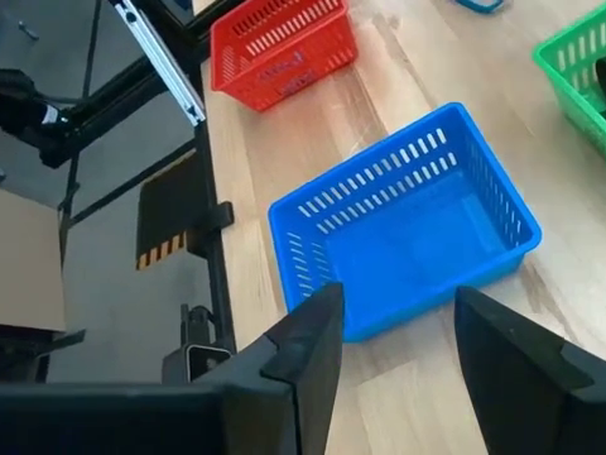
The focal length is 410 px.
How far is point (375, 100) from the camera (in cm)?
37.5
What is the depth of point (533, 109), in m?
0.302
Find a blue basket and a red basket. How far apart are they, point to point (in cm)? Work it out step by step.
Blue basket: pixel (408, 225), depth ≈ 30.5 cm
Red basket: pixel (277, 36), depth ≈ 46.5 cm
Offset in the image plane ≈ 25.6 cm
Depth offset = 46.5 - 30.5 = 16.0 cm
Straight-line distance = √(offset in the image plane² + depth offset²) = √(25.6² + 16.0²) = 30.2 cm
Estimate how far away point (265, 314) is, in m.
0.332
